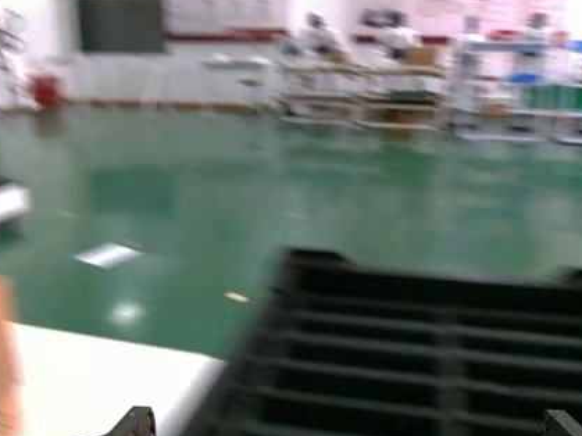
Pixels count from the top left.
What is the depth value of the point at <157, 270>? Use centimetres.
about 273.4cm
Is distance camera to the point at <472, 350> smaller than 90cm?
yes
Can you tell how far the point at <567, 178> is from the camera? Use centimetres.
about 431.4cm
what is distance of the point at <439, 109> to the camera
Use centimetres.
about 600.2cm
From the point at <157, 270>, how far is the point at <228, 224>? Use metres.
about 0.716m
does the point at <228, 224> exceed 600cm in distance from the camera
no
